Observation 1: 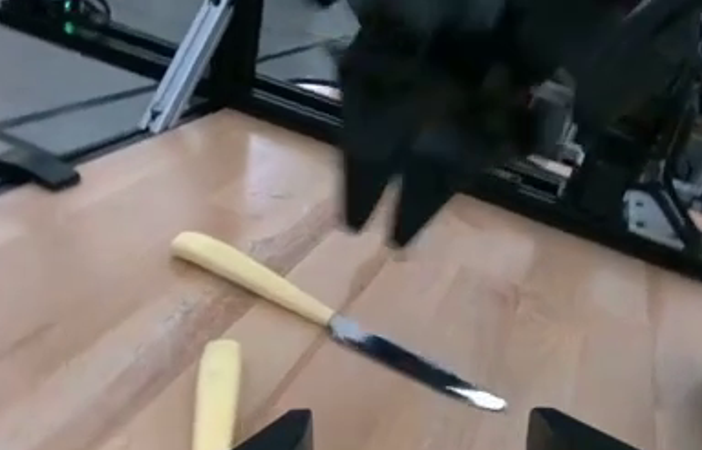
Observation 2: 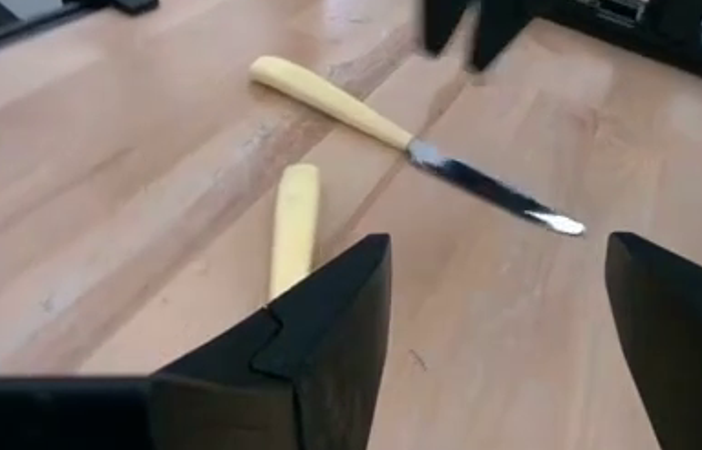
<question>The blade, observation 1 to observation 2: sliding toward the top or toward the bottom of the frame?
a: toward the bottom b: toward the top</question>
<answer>b: toward the top</answer>
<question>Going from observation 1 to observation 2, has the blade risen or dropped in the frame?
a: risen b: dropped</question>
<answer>a: risen</answer>
